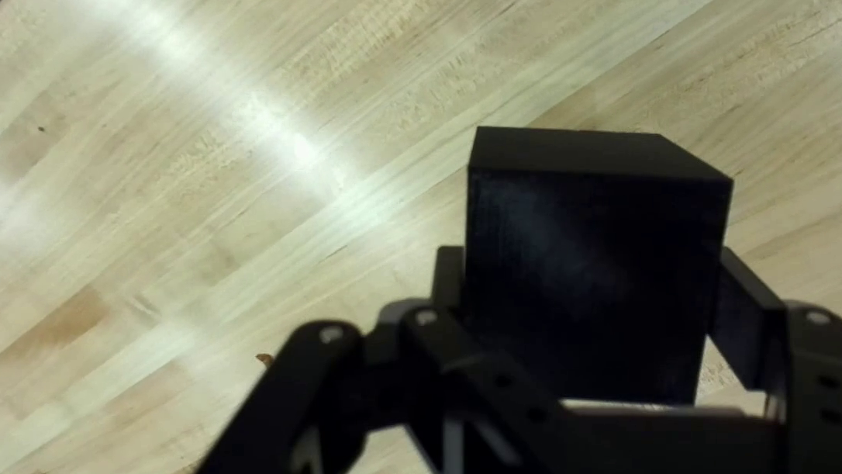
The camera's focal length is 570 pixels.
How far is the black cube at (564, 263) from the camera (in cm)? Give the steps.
Physical span ≈ 6.4 cm
Edge pixels: (465, 257), (717, 273)
Span in pixels = sqrt((717 - 465)^2 + (273 - 257)^2) = 253 px
Depth = focal length * physical span / span in pixels = 570 * 6.4 / 253 = 14.4 cm
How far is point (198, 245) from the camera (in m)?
0.380
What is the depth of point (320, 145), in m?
0.340
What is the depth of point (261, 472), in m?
0.079
